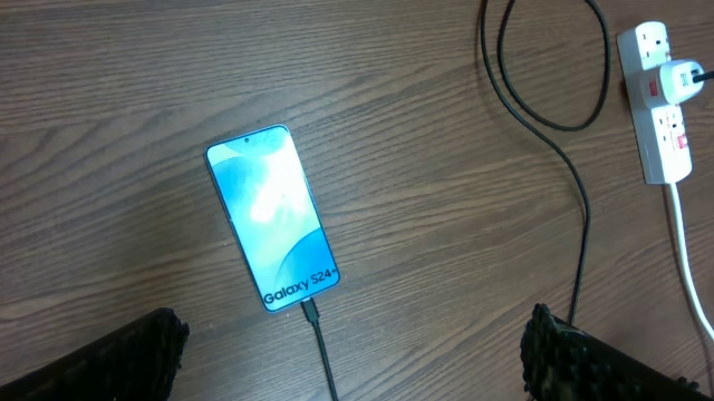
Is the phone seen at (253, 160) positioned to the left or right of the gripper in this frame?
Left, as far as I can tell.
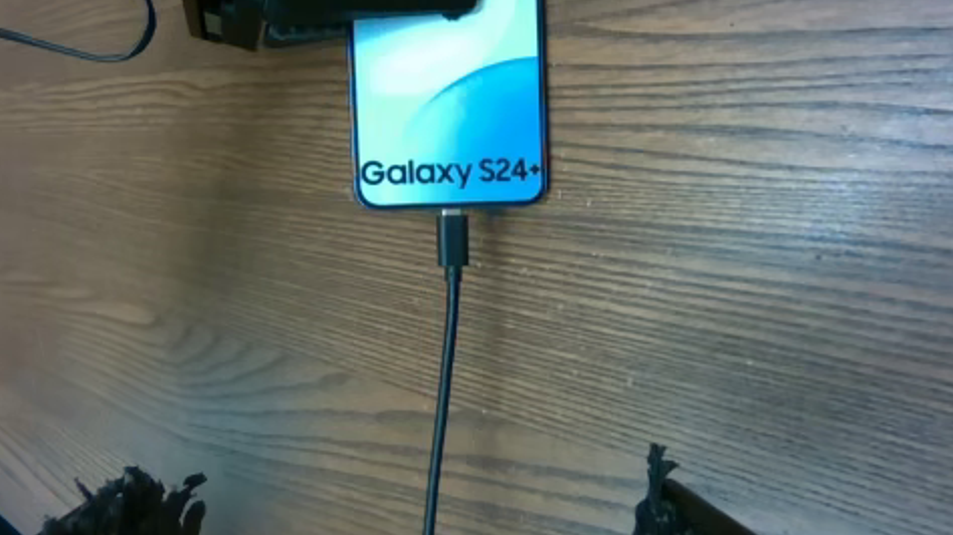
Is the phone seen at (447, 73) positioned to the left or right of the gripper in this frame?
Right, as far as I can tell.
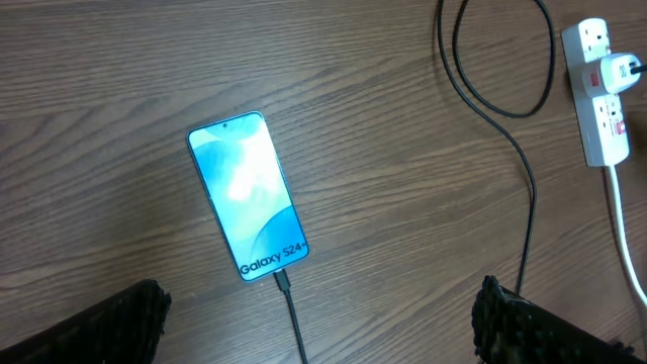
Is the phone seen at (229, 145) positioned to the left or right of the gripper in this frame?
Left, as far as I can tell.
